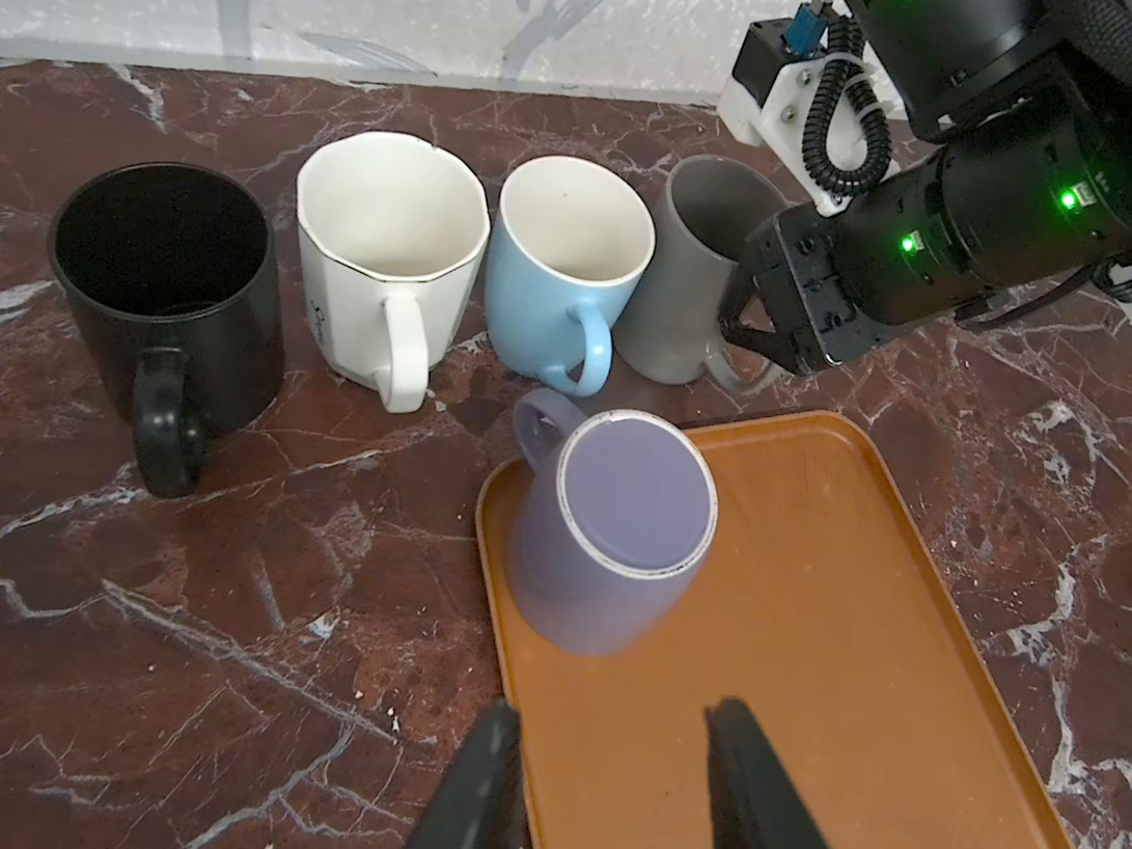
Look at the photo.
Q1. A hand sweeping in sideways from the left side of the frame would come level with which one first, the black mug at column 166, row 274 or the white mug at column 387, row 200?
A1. The black mug.

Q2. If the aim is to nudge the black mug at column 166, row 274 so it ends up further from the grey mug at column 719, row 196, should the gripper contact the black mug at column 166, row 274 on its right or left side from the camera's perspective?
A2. Right.

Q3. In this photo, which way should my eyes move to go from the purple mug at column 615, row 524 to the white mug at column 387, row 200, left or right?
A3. Left.

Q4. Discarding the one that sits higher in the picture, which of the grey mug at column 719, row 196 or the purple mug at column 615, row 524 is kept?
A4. The purple mug.

